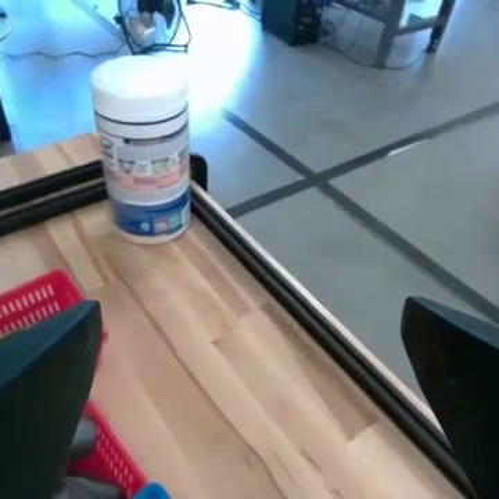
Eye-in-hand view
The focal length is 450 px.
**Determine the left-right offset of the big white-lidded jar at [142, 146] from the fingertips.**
Something like 9.4 cm to the left.

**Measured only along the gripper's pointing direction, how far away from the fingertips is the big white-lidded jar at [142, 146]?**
Around 40.2 cm to go.

